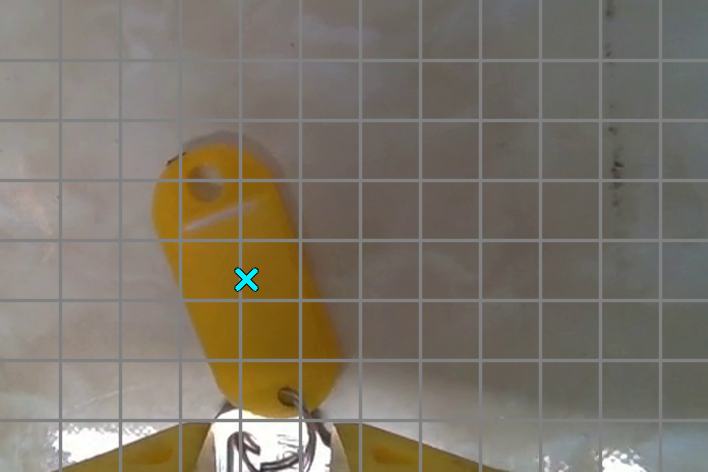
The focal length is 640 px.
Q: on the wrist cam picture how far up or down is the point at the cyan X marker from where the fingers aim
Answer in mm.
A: up 15 mm
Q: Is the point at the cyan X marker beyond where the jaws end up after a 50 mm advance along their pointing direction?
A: no
